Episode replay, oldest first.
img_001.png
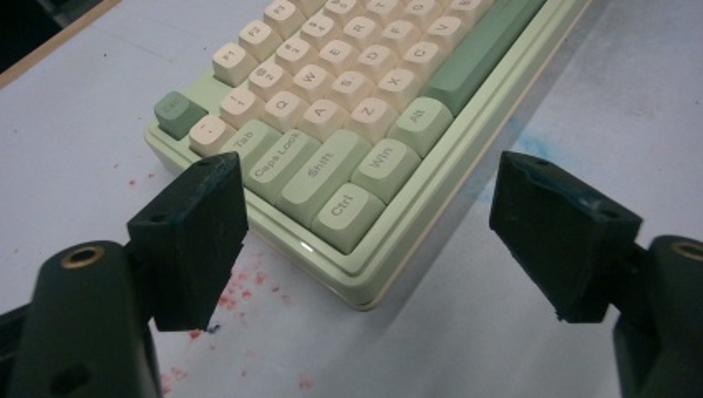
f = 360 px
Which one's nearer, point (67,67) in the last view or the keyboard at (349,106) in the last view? keyboard at (349,106) in the last view
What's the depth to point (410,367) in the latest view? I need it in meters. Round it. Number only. 0.12
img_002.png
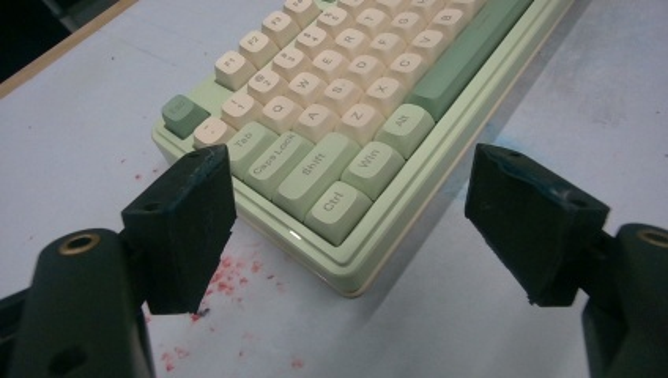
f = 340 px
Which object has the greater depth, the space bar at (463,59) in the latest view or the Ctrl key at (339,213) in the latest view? space bar
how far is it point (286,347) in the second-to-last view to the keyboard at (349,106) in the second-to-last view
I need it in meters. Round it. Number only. 0.10
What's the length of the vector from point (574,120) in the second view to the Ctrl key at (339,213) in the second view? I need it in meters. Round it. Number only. 0.12
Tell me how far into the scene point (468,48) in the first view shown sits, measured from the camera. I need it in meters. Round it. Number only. 0.15
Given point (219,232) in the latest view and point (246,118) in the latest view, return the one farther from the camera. point (246,118) in the latest view
